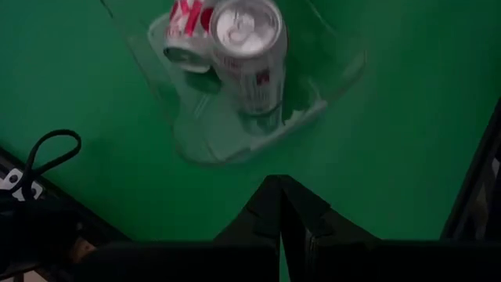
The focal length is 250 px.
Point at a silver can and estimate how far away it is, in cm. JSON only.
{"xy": [247, 24], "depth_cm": 20.4}
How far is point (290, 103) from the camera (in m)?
0.311
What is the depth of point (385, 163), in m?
0.290
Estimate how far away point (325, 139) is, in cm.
30.0
